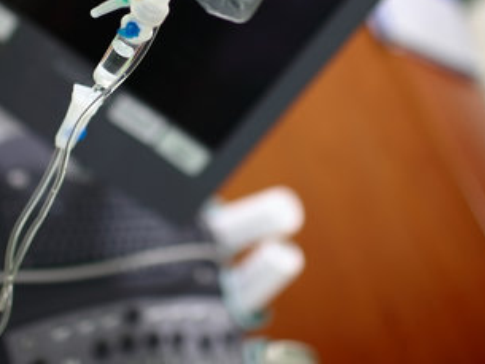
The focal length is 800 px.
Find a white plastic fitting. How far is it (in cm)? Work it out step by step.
Location: (255, 218)
Edge pixels: (210, 229), (302, 207)
Size in the image = √((302 − 210)² + (229 − 207)²) = 95 px
Physical size ≈ 10.0 cm
Distance from the camera = focal length × physical size ÷ size in the image = 800 × 10.0 ÷ 95 = 84.2 cm
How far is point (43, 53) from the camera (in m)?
0.70
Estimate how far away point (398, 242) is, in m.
1.09
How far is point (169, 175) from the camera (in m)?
0.74
